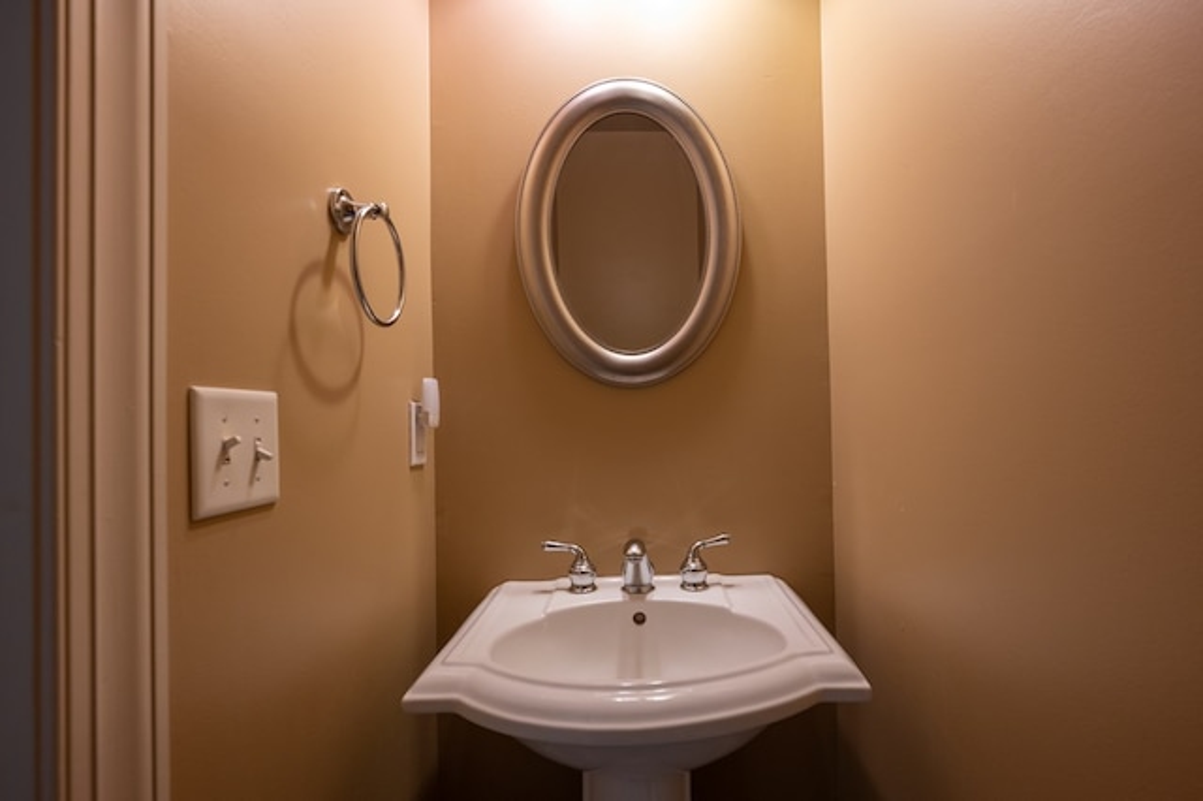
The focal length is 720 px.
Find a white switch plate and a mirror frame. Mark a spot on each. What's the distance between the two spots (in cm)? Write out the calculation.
White switch plate: pixel (234, 450), depth ≈ 71.1 cm
Mirror frame: pixel (544, 249), depth ≈ 126.0 cm
Gap in the image plane ≈ 41.1 cm
Depth gap = 126.0 - 71.1 = 54.9 cm
Total distance = sqrt(gap in the image plane^2 + depth gap^2) = sqrt(41.1^2 + 54.9^2) = 68.6 cm
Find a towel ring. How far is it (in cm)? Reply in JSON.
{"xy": [350, 226], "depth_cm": 94.0}
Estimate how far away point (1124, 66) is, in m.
0.666
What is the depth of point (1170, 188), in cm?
63.0
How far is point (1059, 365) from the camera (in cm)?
74.4
